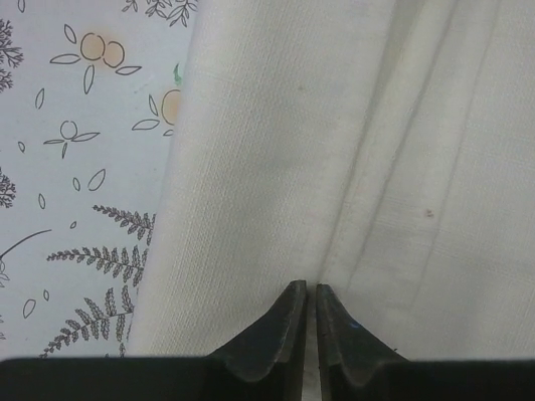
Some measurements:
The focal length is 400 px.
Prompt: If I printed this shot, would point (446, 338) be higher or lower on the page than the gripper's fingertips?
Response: In the shot, point (446, 338) appears lower than the gripper's fingertips.

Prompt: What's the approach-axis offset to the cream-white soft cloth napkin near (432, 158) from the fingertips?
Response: The forward offset of the cream-white soft cloth napkin from the gripper's fingertips along the gripper's pointing direction is 3.1 centimetres.

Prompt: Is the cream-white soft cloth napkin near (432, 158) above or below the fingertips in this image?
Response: The cream-white soft cloth napkin near (432, 158) appears above the fingertips in the image.

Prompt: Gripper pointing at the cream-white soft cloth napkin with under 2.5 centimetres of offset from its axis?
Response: no

